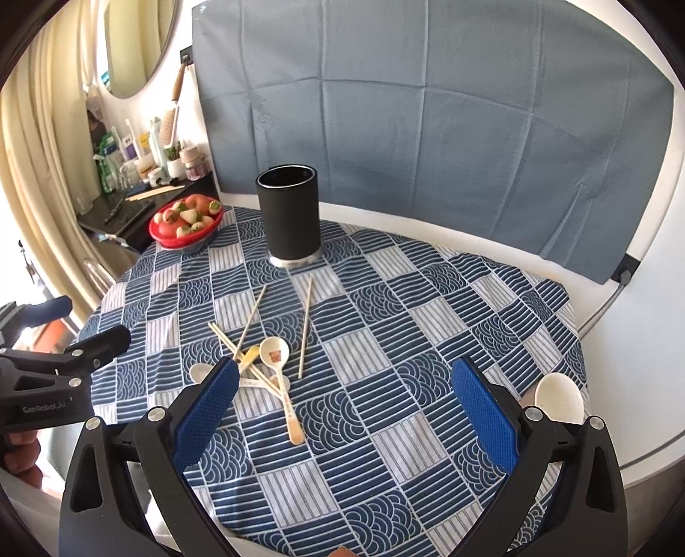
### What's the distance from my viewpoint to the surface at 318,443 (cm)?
Roughly 27.3 cm.

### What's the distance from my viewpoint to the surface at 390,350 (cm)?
Roughly 36.5 cm.

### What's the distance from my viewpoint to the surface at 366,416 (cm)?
Roughly 29.9 cm.

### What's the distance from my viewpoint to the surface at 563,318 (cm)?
Roughly 38.7 cm.

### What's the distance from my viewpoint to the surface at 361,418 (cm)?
Roughly 29.6 cm.

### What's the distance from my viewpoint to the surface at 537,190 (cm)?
Roughly 40.2 cm.

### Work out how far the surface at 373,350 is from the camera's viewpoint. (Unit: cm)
Roughly 36.5 cm.

